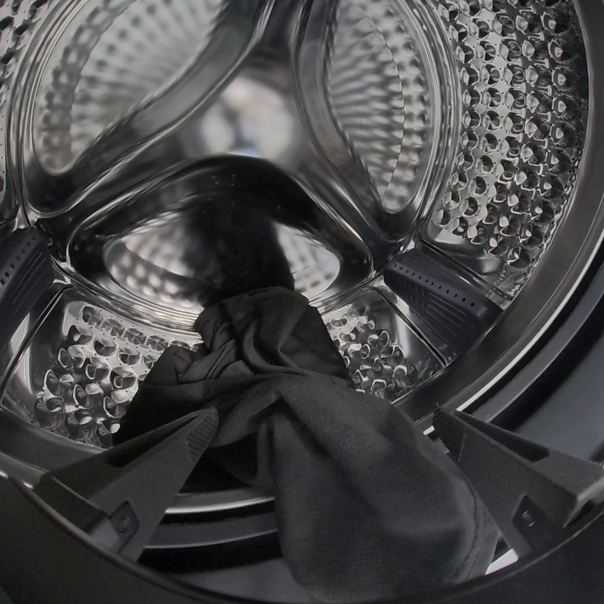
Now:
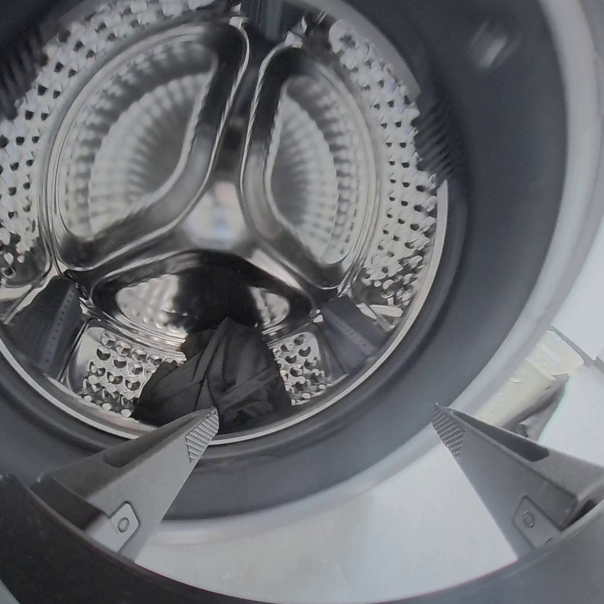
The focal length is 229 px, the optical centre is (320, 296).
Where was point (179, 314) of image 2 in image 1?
[192, 280]
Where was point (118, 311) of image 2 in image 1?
[107, 276]
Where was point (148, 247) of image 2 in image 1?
[147, 165]
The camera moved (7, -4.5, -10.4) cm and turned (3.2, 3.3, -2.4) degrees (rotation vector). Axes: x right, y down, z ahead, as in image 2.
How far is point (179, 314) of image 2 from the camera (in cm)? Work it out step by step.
In image 1: (192, 280)
Lens distortion: too large to triangulate
Depth by eye ≈ 33.8 cm
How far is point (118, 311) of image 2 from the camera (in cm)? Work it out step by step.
In image 1: (107, 276)
Lens distortion: too large to triangulate
Depth by eye ≈ 28.5 cm
